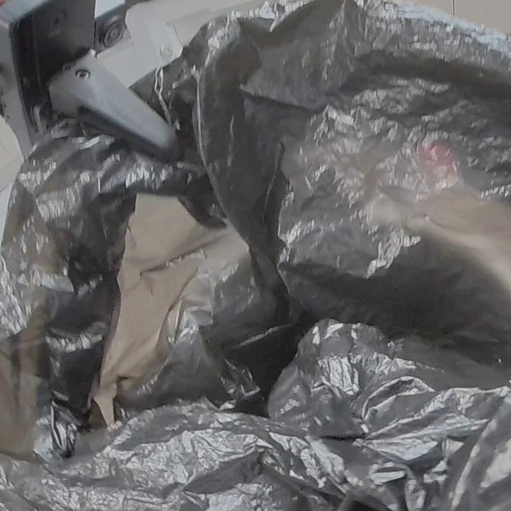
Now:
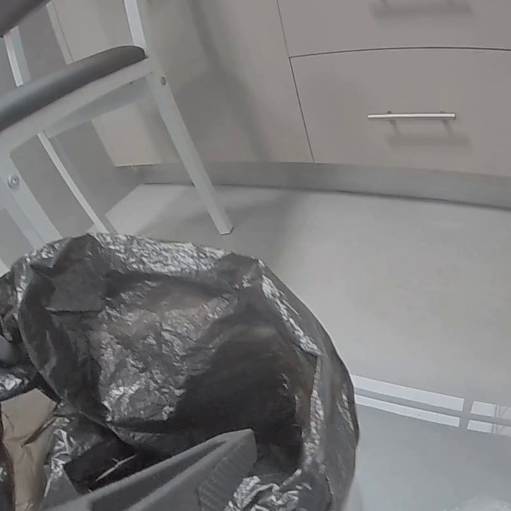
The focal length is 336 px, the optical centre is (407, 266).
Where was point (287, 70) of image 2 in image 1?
[449, 9]
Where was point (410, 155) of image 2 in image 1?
out of view
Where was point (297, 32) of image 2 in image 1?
out of view
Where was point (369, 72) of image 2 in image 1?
out of view
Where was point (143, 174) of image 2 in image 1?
hidden
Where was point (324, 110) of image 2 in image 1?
hidden
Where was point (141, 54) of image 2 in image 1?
out of view
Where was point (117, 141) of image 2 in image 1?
hidden
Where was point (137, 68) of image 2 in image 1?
out of view
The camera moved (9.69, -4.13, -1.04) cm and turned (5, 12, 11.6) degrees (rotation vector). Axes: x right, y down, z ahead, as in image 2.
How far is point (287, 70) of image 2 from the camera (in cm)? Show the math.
In image 1: (449, 9)
Lens distortion: too large to triangulate
Depth ≈ 54.4 cm
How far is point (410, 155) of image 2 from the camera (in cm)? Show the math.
In image 1: out of view, so can't triangulate
Depth ≈ 61.4 cm
